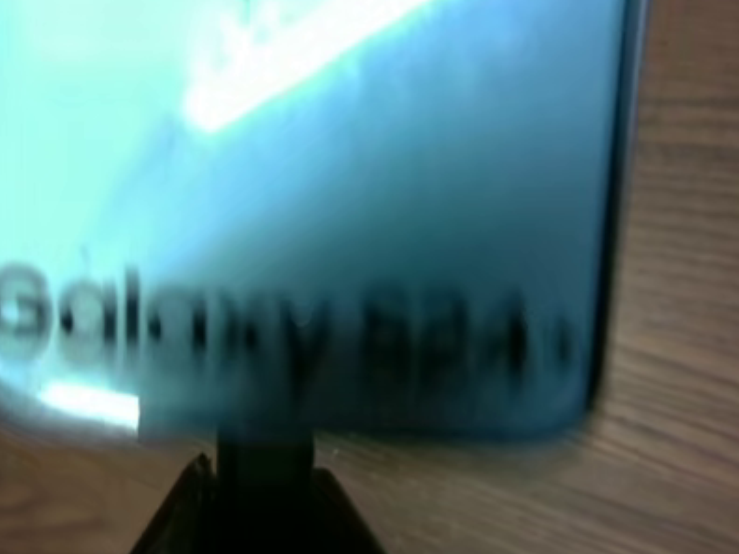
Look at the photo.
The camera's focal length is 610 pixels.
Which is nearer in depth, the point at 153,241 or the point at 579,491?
the point at 153,241
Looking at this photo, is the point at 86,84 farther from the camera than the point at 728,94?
no
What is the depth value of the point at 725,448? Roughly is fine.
28cm
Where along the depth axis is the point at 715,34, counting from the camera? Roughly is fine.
31cm
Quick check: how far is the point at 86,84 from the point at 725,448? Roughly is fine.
30cm
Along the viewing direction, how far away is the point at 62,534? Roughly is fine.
28cm
